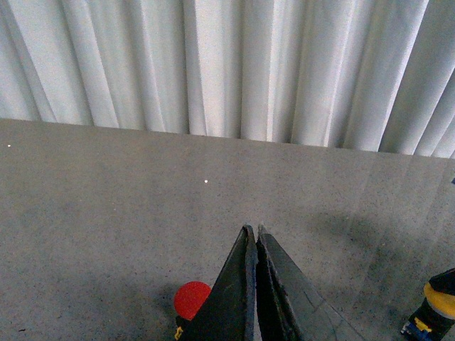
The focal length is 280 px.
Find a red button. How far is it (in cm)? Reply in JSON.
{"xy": [193, 298], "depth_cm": 26.2}
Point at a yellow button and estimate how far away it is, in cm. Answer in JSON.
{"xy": [441, 299], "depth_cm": 26.8}
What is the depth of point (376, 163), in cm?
64.3
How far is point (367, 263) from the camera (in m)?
0.395
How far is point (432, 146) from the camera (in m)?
0.657
